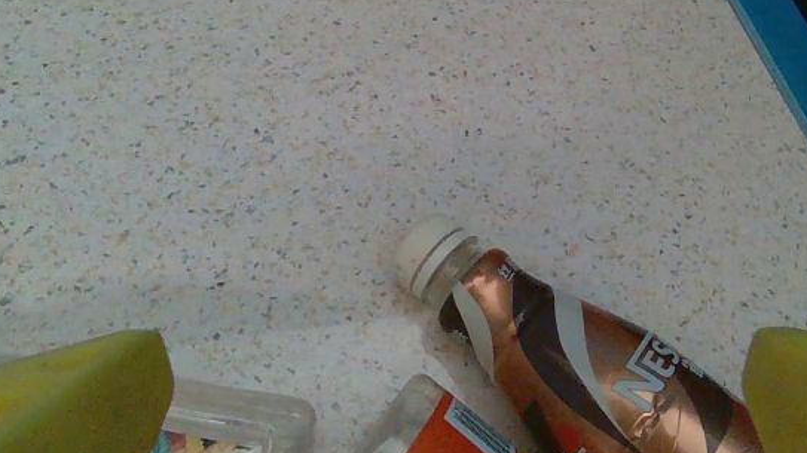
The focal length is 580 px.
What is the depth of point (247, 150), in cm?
26.1
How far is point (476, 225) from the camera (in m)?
0.262
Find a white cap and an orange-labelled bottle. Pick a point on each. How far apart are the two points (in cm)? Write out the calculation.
White cap: at (428, 251), depth ≈ 21.7 cm
Orange-labelled bottle: at (459, 449), depth ≈ 16.0 cm
Gap across the image ≈ 4.5 cm
Depth gap = 21.7 − 16.0 = 5.7 cm
Straight-line distance = √(gap across the image² + depth gap²) = √(4.5² + 5.7²) = 7.3 cm
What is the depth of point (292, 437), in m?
0.155
